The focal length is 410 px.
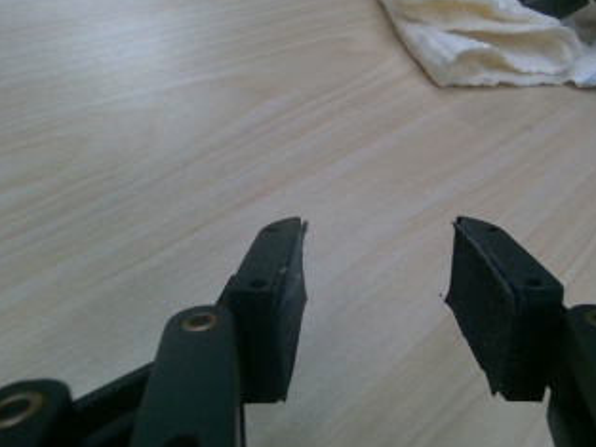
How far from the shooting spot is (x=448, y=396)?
0.462 feet

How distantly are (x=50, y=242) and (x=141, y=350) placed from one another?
2.03 inches

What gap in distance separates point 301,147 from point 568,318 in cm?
14.4

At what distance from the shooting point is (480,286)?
0.081 meters

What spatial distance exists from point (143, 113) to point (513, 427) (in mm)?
194

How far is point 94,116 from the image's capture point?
0.184m

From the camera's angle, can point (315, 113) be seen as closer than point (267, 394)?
No

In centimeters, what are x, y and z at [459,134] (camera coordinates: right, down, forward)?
(8.7, -4.8, 21.4)

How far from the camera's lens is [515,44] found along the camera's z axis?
0.840 feet

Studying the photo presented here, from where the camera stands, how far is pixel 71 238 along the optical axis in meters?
0.153

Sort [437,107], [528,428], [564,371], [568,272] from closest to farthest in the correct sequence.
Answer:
[564,371] → [528,428] → [568,272] → [437,107]

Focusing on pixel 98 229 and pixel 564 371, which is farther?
pixel 98 229

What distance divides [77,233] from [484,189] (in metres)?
0.176

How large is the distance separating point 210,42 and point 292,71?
0.148 ft

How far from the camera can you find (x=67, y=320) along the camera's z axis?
0.138 metres

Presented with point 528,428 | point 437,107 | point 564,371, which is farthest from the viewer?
point 437,107

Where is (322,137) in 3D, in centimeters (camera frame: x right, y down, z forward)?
(1.2, -4.1, 19.8)

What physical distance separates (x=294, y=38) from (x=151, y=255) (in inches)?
5.94

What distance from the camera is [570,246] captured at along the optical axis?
0.607ft

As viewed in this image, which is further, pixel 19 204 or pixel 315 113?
pixel 315 113

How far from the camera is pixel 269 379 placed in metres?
0.075

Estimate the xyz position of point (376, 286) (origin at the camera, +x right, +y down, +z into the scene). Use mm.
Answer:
(31, 25, 160)

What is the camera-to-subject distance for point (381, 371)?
14.3cm
